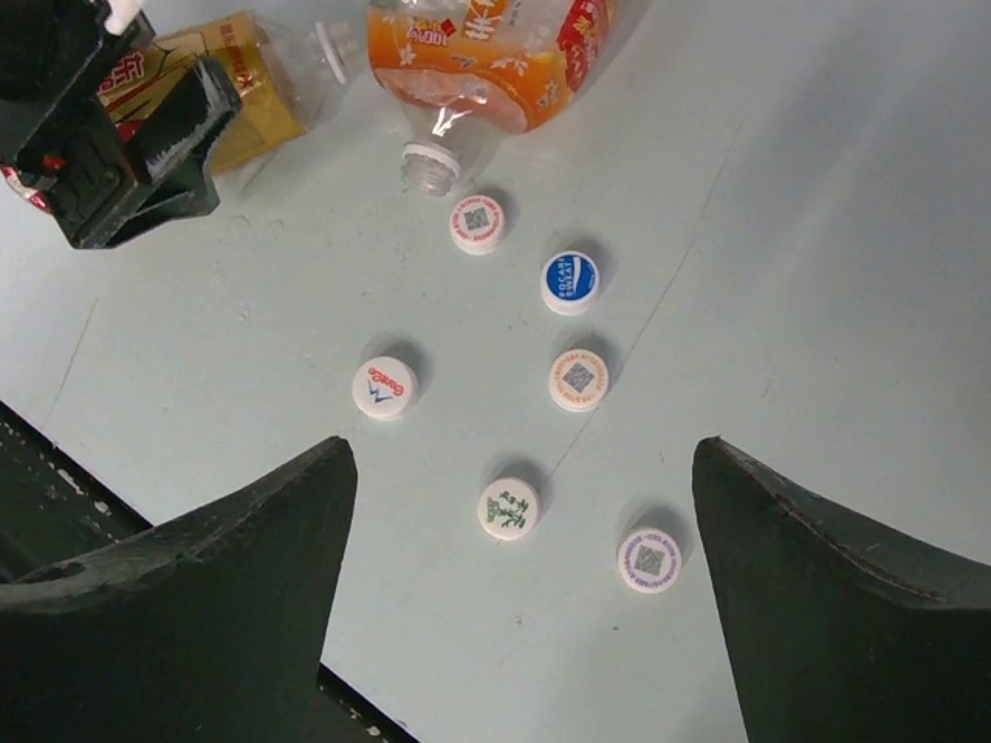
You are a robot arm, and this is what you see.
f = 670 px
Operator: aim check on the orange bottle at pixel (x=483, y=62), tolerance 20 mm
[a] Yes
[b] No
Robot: [b]
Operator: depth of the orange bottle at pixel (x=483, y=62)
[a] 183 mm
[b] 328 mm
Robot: [b]
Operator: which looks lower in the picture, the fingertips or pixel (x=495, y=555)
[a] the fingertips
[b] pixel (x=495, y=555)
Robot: [b]
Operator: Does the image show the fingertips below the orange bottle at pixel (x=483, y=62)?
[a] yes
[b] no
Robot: [a]
